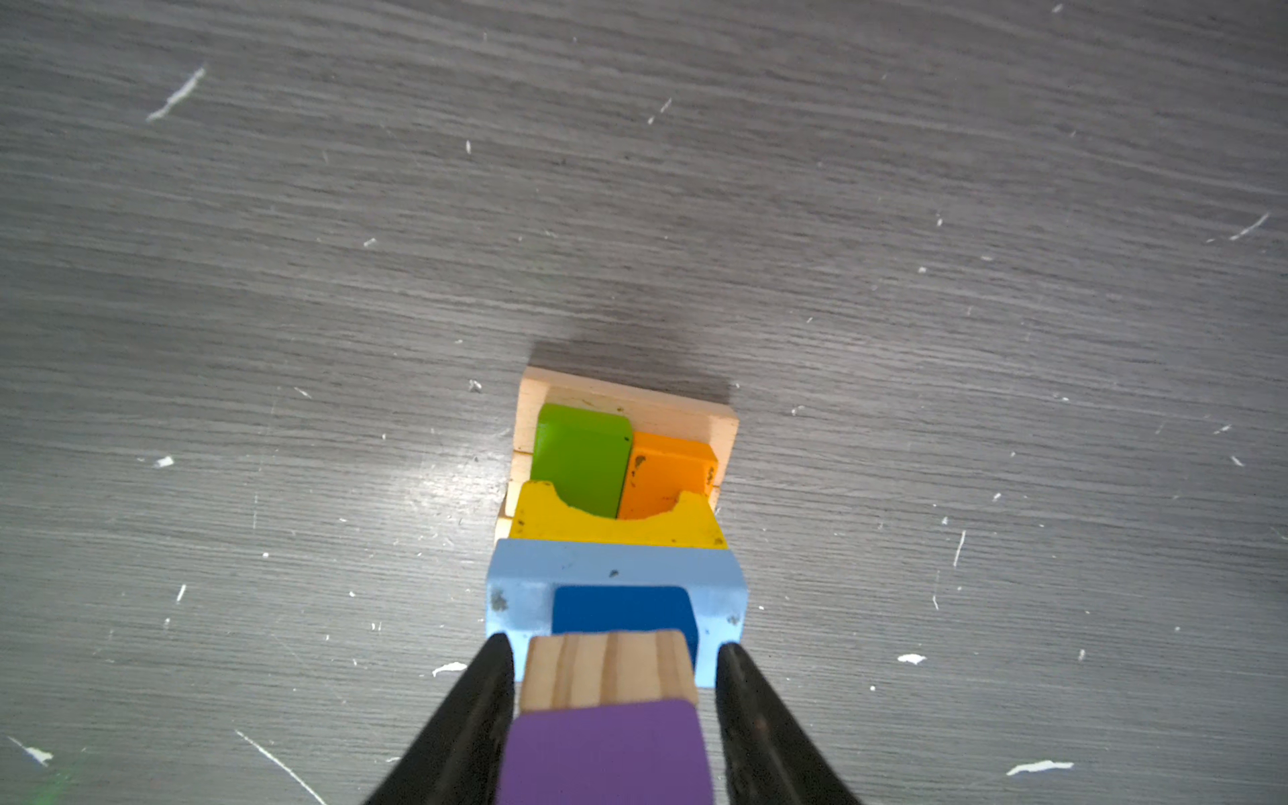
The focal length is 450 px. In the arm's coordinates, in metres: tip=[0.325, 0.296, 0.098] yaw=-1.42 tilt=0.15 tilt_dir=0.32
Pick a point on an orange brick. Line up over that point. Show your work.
Orange brick: at (673, 465)
Going straight down, the gripper lands at: (616, 519)
Offset right in the picture: about 0.019 m
Offset up in the picture: about 0.016 m
Picture right, in the arm's axes = (cos(yaw), sin(yaw)) = (cos(-1.42), sin(-1.42)) = (0.150, -0.989)
Picture up, in the arm's axes = (-sin(yaw), cos(yaw)) = (0.989, 0.150)
Move = offset right * picture right + offset up * picture up = 0.019 * (0.150, -0.989) + 0.016 * (0.989, 0.150) = (0.019, -0.016) m
Goal = tip + move = (0.325, 0.296) + (0.019, -0.016) = (0.344, 0.280) m
Distance to move = sqrt(0.019^2 + (-0.016)^2) = 0.025 m
Lined up before the move (within 0.02 m)? 0.025 >= 0.02, so no
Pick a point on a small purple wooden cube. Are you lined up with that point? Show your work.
Small purple wooden cube: at (624, 753)
Going straight down, the gripper lands at: (616, 519)
Offset right in the picture: about 0.003 m
Offset up in the picture: about 0.012 m (as if seen from straight overhead; perspective puts the point's pixel below the landing spot)
Picture right, in the arm's axes = (cos(yaw), sin(yaw)) = (cos(-1.42), sin(-1.42)) = (0.150, -0.989)
Picture up, in the arm's axes = (-sin(yaw), cos(yaw)) = (0.989, 0.150)
Move = offset right * picture right + offset up * picture up = 0.003 * (0.150, -0.989) + 0.012 * (0.989, 0.150) = (0.012, -0.001) m
Goal = tip + move = (0.325, 0.296) + (0.012, -0.001) = (0.337, 0.295) m
Distance to move = sqrt(0.012^2 + (-0.001)^2) = 0.012 m
Lined up (within 0.02 m)? 0.012 < 0.02, so yes
